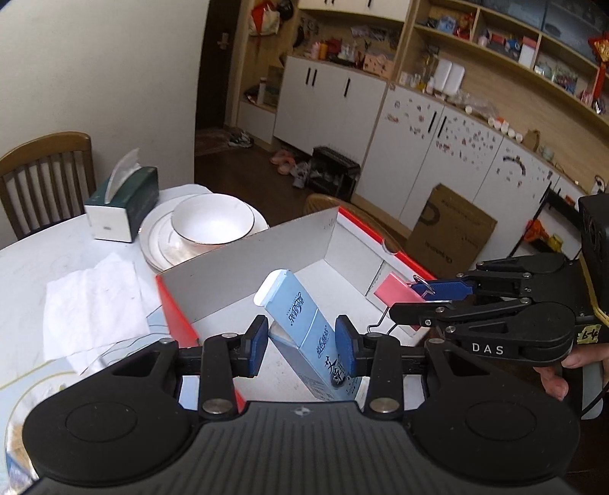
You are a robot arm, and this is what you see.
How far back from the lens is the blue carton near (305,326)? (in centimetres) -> The z-distance from the camera to the blue carton near (305,326) is 14 centimetres.
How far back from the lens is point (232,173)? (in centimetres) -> The z-distance from the camera to point (232,173) is 220 centimetres.
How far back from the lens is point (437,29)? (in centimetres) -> The z-distance from the camera to point (437,29) is 126 centimetres.
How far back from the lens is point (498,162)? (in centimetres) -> The z-distance from the camera to point (498,162) is 128 centimetres.
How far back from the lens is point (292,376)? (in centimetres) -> The z-distance from the camera to point (292,376) is 31 centimetres.
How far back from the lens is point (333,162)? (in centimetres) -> The z-distance from the camera to point (333,162) is 199 centimetres.
